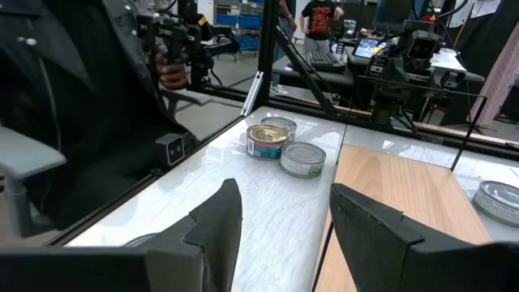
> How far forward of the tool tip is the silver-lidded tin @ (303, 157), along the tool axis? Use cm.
roughly 35.3 centimetres
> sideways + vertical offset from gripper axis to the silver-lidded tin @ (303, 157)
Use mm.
right 65 millimetres; down 134 millimetres
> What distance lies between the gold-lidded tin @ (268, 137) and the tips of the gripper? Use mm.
roughly 422 millimetres
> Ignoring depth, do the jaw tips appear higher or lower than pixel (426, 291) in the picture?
higher
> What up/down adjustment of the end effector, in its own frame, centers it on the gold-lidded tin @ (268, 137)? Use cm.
down 11.2 centimetres
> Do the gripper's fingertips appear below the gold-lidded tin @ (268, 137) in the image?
yes
